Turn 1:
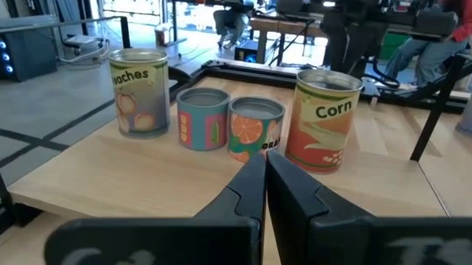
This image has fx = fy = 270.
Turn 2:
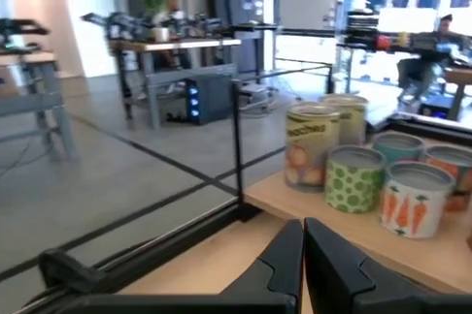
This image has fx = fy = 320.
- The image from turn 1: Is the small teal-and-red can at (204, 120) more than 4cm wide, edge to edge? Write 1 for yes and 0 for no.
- 1
